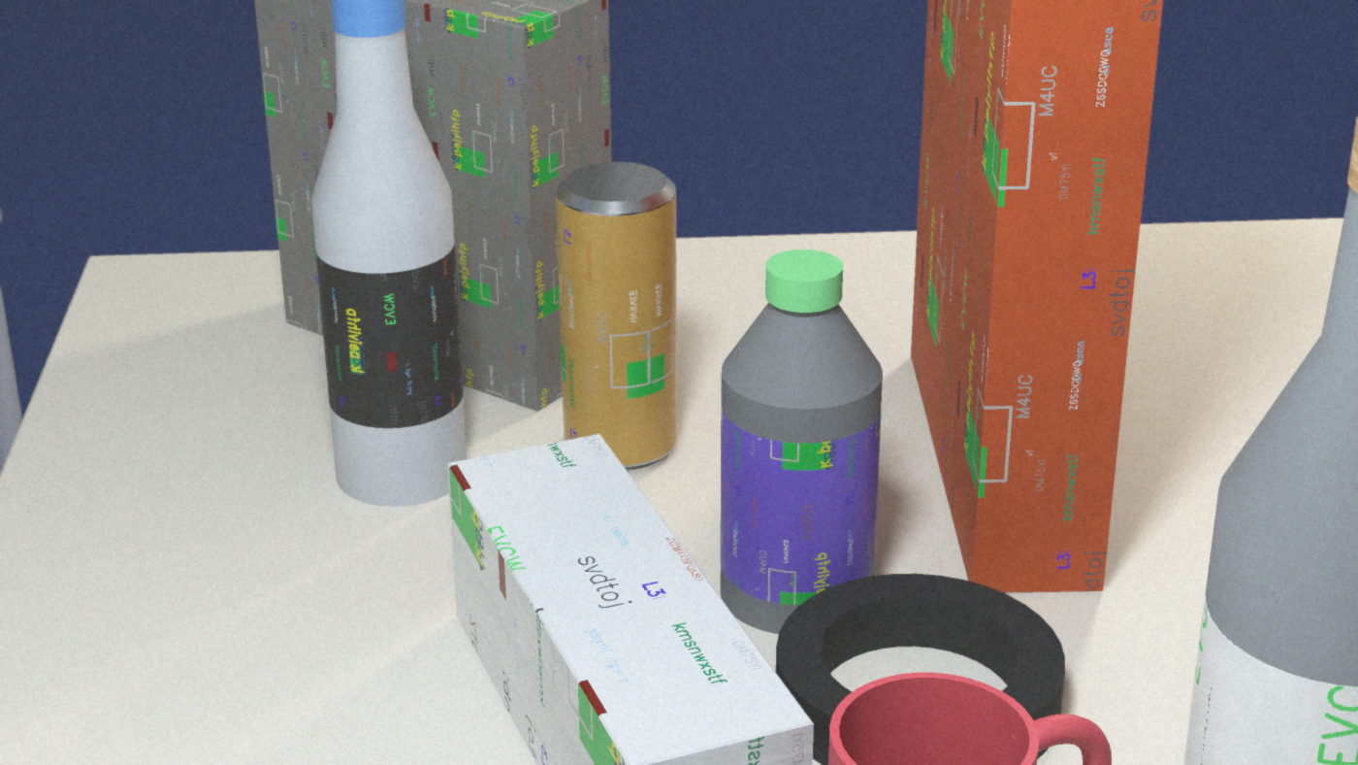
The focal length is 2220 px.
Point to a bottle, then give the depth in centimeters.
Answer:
[797,446], 86.0 centimeters

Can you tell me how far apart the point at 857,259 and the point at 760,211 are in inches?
69.04

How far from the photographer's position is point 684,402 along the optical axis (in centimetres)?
107.8

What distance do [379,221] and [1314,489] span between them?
1.482ft

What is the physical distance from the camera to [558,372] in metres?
1.074

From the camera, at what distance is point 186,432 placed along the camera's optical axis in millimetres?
1054

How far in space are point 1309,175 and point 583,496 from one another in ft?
7.925

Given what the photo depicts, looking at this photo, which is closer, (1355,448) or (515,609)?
(1355,448)

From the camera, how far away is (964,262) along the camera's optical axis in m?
0.931

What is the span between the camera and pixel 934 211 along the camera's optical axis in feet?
3.351

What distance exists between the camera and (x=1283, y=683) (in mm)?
623

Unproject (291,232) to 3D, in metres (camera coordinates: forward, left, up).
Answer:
(1.125, 0.196, 0.076)

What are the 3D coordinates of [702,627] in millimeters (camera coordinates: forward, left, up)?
(777, -8, -86)

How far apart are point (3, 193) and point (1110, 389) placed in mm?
2427

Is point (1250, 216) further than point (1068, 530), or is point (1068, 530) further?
point (1250, 216)

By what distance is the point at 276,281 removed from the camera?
120.2 centimetres

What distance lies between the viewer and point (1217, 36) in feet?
11.755

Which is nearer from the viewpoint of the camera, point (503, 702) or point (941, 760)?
point (941, 760)
